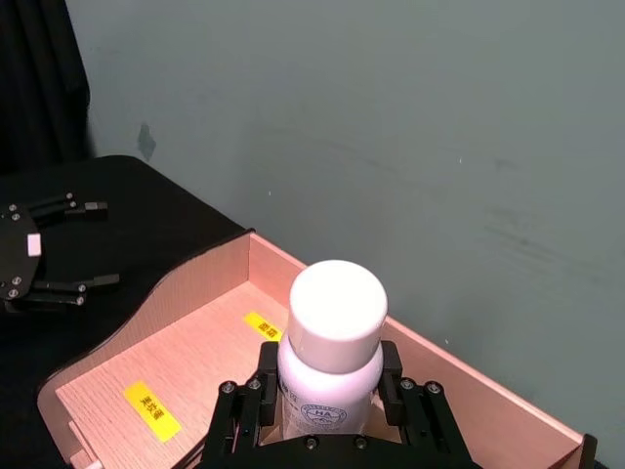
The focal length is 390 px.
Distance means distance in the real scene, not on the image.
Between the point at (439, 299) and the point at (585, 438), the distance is 21.5 centimetres.
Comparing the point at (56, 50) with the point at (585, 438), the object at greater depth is the point at (56, 50).
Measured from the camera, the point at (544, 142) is 30.1 centimetres away.
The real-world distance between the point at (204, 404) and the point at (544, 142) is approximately 32.0 centimetres.
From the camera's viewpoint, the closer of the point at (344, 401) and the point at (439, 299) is the point at (344, 401).
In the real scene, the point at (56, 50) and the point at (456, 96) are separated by 79.4 centimetres, point to point.
